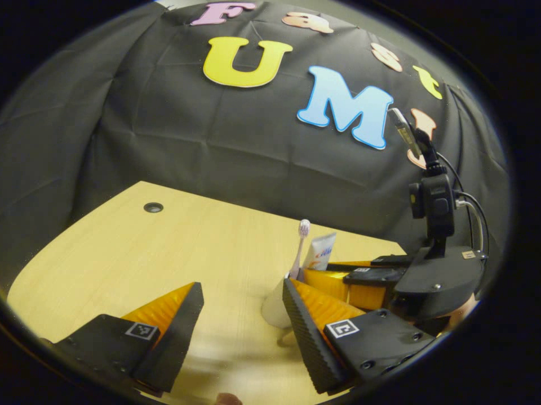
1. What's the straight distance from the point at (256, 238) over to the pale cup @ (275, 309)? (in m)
I get 0.264 m.
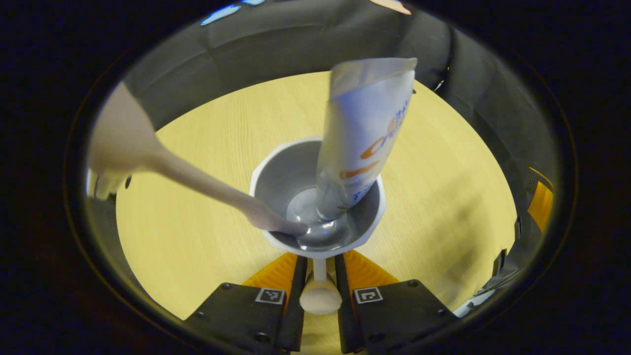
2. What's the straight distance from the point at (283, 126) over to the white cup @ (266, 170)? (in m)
I get 0.199 m.
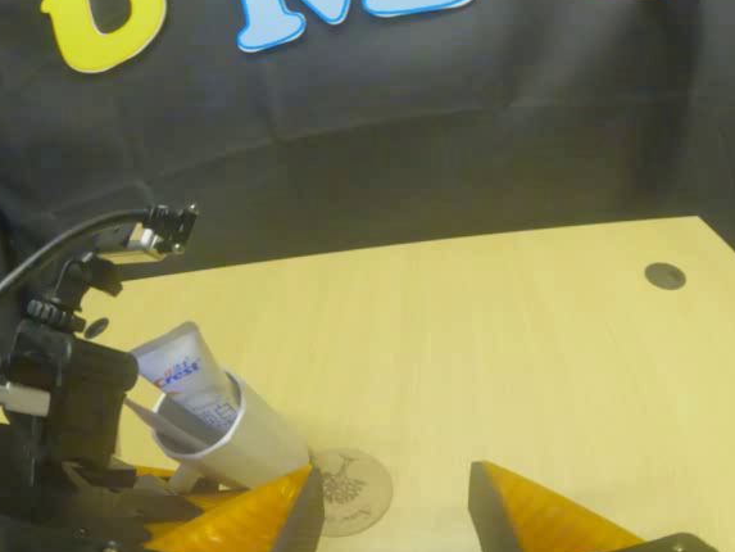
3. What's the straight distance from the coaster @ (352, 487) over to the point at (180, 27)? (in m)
I get 0.781 m.
